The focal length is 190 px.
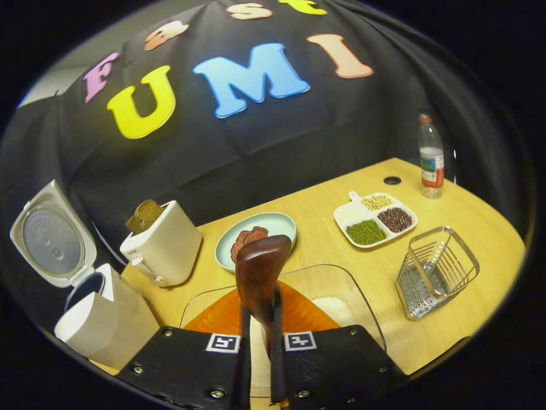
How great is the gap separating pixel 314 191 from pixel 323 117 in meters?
0.291

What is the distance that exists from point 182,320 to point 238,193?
501mm

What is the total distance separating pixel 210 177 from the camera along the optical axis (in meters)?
0.616

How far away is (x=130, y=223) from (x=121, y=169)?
437 mm

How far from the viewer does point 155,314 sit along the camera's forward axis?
0.287m

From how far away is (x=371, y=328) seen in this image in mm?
160

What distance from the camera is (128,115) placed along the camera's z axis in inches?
17.73

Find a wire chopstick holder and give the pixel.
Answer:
(434, 270)

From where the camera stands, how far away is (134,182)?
58.8 cm

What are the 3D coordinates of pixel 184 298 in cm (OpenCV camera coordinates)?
(-19.6, 24.1, 32.4)

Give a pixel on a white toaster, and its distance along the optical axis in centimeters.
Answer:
(165, 247), 33.8 centimeters

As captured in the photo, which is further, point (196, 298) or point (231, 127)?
point (231, 127)

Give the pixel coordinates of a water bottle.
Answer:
[430,160]

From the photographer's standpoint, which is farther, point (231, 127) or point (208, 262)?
point (231, 127)

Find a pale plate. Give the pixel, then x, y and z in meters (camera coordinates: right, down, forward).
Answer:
(281, 225), at (0.023, 0.057, 0.454)

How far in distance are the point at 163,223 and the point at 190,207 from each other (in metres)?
0.318

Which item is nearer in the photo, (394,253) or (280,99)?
(394,253)

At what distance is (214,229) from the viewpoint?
1.909 ft

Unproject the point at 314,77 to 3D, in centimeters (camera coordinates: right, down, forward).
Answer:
(15.4, -49.5, 46.2)

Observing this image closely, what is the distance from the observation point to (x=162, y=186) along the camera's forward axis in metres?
0.614

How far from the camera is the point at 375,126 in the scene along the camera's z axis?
537 millimetres

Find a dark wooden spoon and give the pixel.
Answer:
[261,265]

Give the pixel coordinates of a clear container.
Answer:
(348, 285)
